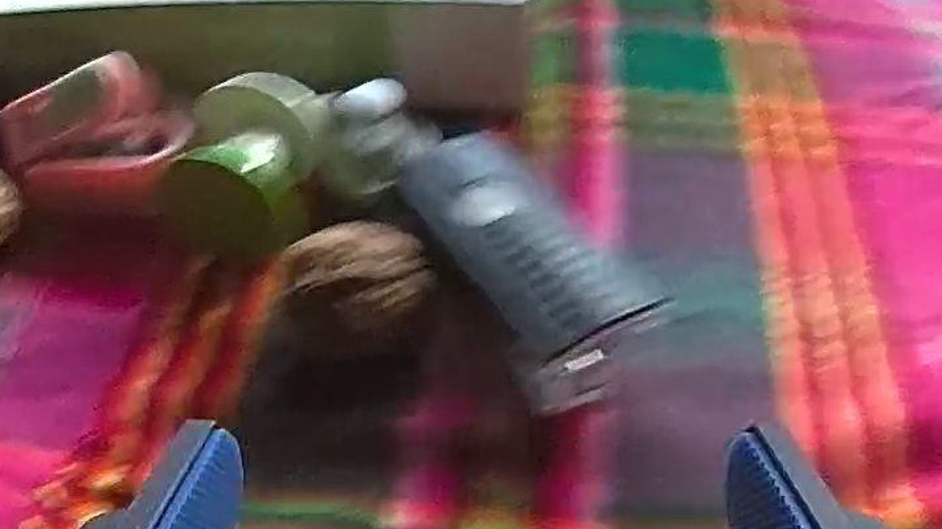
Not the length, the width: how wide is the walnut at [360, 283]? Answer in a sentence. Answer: I'd estimate 1.2in.
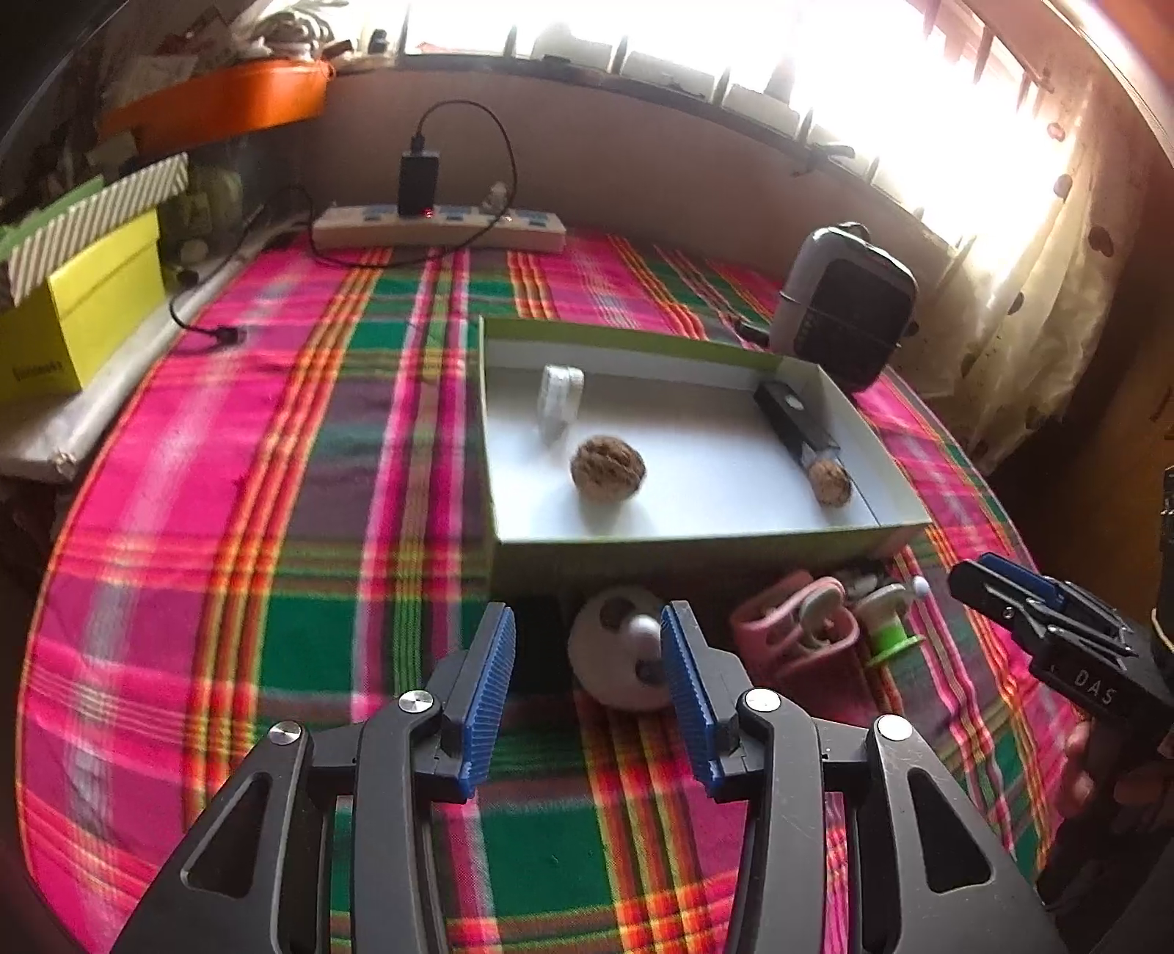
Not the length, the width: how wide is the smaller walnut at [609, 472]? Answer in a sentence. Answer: I'd estimate 1.2in.
